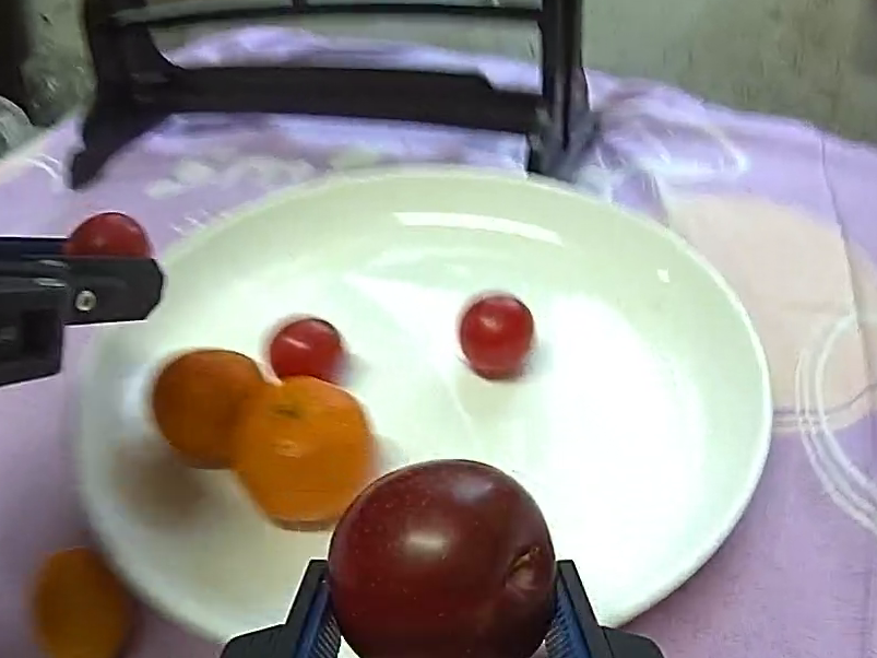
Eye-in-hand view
Input: If a vertical line swept across the image from left to right, which would it hit last: the red tomato at (x=497, y=328) or the mandarin at (x=304, y=441)? Answer in JSON.
Output: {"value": "the red tomato"}
Input: Which way in the image should the mandarin at (x=304, y=441) be dragged so it ends up nearer the red tomato at (x=497, y=328), left or right? Answer in JSON.
Output: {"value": "right"}
Input: If the camera panned right, would the white plate at (x=637, y=416)'s distance from the centre of the view grow? Answer in JSON.
Output: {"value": "no"}
